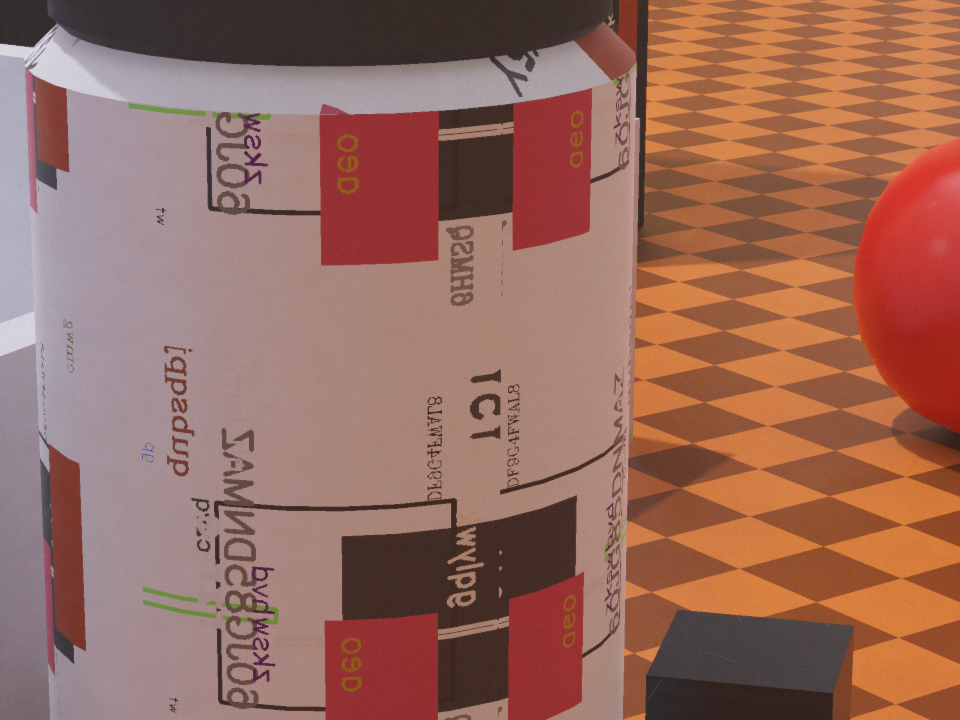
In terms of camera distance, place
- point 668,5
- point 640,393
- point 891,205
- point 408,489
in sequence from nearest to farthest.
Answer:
point 408,489 → point 891,205 → point 640,393 → point 668,5

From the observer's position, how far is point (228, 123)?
367 mm

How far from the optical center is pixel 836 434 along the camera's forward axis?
2.168ft

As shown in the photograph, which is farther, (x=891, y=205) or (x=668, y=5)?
(x=668, y=5)

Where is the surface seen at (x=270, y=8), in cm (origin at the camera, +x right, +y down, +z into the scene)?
(-2.7, -4.5, 36.5)

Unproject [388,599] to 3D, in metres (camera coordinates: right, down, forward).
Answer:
(-0.012, 0.032, 0.384)

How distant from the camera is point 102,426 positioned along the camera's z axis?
389 millimetres

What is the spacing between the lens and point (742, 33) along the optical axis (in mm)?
1183

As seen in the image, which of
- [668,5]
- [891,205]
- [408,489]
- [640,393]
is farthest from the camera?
[668,5]

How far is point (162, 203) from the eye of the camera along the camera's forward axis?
1.225 ft

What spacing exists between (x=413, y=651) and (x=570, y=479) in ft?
0.106

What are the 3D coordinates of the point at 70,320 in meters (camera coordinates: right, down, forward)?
(-0.056, -0.005, 0.391)

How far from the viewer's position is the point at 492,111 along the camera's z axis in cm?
37.1

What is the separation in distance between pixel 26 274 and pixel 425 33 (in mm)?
365

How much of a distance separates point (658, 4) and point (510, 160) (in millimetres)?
892

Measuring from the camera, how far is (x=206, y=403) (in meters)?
0.379

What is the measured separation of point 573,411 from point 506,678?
38 millimetres

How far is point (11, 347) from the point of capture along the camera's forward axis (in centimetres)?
45.4

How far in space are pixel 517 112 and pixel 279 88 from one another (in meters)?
0.031

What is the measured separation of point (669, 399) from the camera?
687mm

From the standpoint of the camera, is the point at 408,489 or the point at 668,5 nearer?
the point at 408,489

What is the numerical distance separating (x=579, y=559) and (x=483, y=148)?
0.209ft
